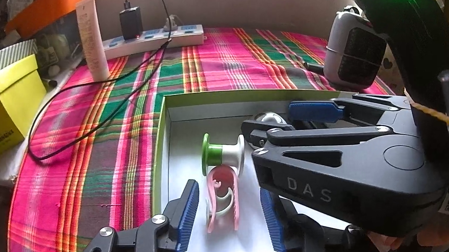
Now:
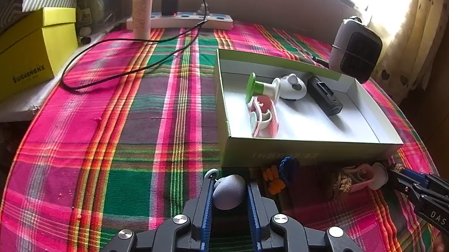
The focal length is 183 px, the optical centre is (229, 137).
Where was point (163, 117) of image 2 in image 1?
[112, 204]
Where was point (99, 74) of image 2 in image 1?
[58, 139]
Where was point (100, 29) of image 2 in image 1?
[68, 66]
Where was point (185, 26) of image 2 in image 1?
[149, 48]
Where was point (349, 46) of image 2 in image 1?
[347, 47]
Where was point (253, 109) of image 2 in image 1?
[207, 192]
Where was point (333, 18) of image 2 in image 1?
[325, 7]
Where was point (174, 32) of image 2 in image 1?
[137, 60]
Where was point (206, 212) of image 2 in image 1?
on the gripper
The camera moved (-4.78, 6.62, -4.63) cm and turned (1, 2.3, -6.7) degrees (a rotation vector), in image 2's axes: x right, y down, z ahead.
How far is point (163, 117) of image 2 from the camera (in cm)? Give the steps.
Same point in image 1: (112, 204)
Lens distortion: too large to triangulate
Depth by eye ≈ 16.6 cm
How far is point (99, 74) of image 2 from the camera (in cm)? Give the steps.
Same point in image 1: (58, 139)
Lens distortion: too large to triangulate
Depth by eye ≈ 19.5 cm
